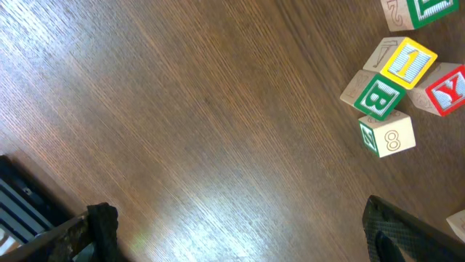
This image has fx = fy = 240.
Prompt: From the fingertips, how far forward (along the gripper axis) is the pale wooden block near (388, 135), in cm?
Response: 10.5 centimetres or so.

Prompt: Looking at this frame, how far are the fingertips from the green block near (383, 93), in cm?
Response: 16.4 centimetres away.

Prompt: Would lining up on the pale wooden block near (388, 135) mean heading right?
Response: Yes

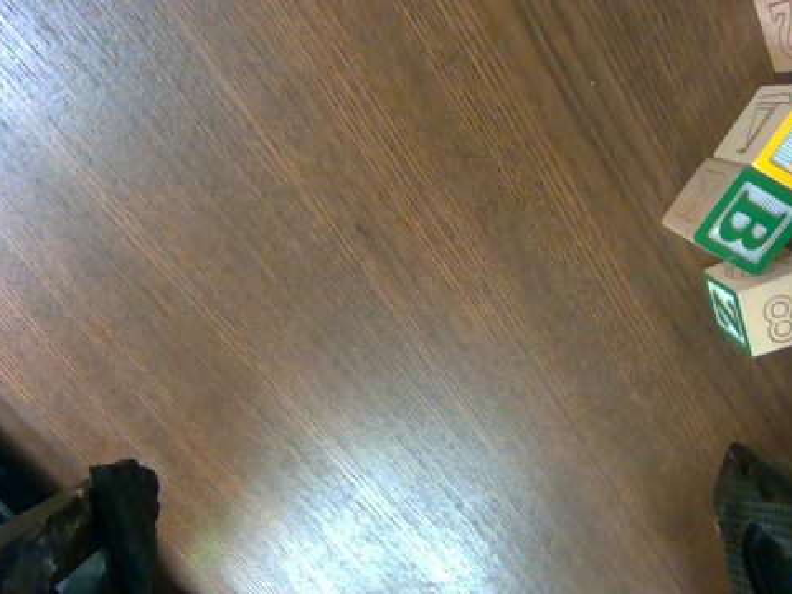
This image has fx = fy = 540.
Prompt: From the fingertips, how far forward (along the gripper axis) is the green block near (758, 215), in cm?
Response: 11.0 centimetres or so.

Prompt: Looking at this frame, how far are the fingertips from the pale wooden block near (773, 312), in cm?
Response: 17.0 centimetres away.

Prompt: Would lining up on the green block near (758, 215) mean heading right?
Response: Yes

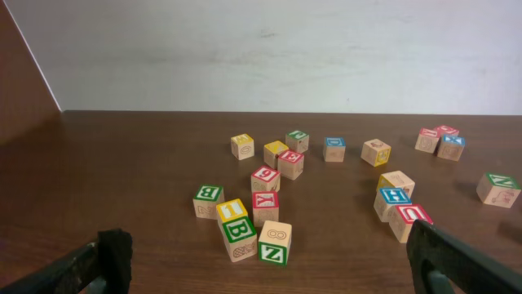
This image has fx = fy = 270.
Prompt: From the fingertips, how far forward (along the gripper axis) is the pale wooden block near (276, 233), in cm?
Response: 13.6 centimetres or so.

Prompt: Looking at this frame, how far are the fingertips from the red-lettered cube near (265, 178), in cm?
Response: 26.0 centimetres away.

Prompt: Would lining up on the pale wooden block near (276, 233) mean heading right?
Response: Yes

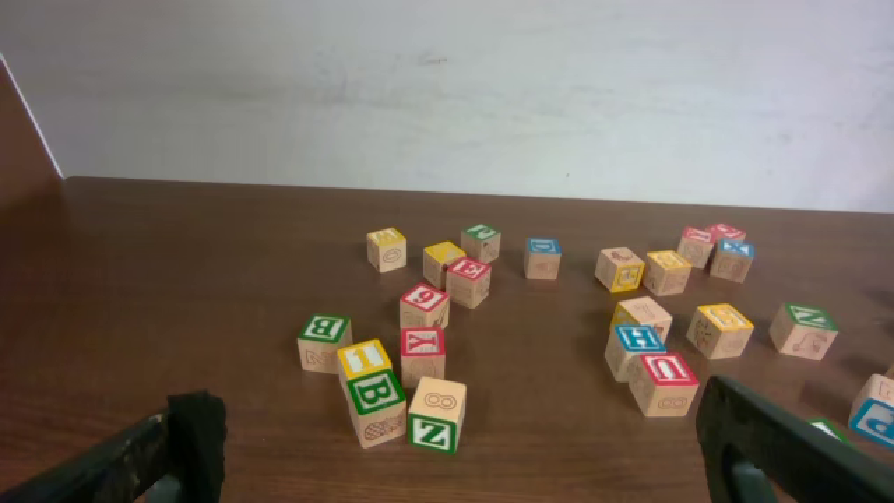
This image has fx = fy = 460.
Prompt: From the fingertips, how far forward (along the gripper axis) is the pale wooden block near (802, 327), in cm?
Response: 22.0 centimetres or so.

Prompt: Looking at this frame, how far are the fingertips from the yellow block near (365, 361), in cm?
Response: 21.7 centimetres away.

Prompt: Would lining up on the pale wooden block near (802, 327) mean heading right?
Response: Yes

